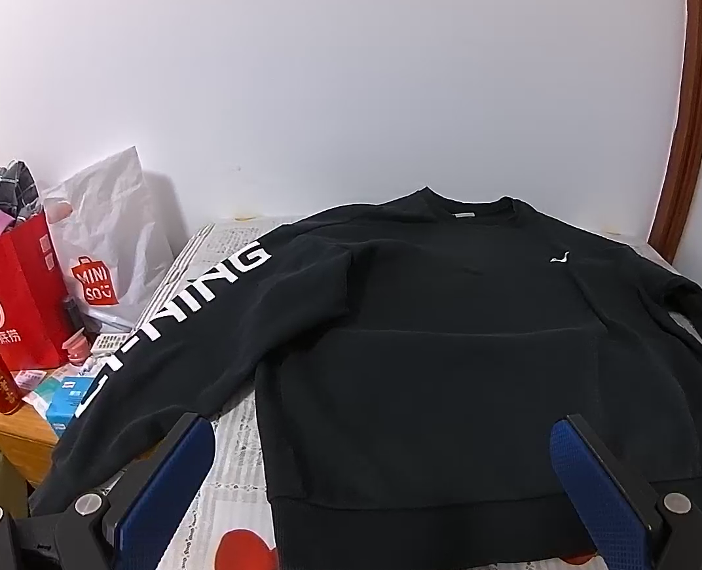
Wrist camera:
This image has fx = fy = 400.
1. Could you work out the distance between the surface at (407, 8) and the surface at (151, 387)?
About 65.2 centimetres.
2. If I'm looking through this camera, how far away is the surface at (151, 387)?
About 37.2 centimetres.
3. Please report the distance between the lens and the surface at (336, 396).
About 37.5 centimetres.
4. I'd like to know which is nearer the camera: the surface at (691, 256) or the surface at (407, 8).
The surface at (407, 8).
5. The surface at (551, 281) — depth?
About 56.5 centimetres.
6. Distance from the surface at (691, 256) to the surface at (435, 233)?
About 60.3 centimetres.
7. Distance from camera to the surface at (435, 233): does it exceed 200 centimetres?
No.
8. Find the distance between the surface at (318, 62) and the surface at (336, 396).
About 52.4 centimetres.
